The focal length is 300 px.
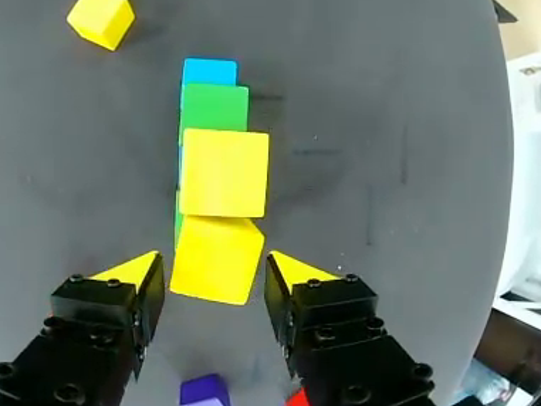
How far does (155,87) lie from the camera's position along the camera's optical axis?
170 millimetres

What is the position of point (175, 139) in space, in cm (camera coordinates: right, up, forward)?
(-5.9, 3.9, 17.8)

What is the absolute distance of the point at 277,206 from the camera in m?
0.198

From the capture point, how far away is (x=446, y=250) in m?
0.238

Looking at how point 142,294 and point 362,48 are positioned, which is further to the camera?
point 362,48

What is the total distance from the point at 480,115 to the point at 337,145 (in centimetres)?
16.7

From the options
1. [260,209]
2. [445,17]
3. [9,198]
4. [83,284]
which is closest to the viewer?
[83,284]

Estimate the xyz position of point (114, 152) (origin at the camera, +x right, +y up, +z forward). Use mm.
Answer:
(-99, 30, 171)

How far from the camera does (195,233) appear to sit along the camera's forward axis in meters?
0.101

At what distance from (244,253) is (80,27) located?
16.1 cm

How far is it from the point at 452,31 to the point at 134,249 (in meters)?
0.326

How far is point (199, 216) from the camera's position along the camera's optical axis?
10.3cm

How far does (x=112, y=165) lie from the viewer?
0.564 feet

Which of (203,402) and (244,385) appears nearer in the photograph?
(203,402)

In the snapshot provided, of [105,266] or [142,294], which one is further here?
[105,266]

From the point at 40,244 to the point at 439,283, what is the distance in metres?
0.329

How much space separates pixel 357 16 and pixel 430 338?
0.304m

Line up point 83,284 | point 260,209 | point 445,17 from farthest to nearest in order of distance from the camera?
point 445,17
point 260,209
point 83,284

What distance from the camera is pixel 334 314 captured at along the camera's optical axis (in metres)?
0.076

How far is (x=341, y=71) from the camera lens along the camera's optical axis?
0.638 feet

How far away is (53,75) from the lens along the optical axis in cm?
15.2

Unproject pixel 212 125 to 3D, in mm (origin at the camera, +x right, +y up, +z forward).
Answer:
(-25, 33, 125)

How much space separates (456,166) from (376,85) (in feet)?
0.349
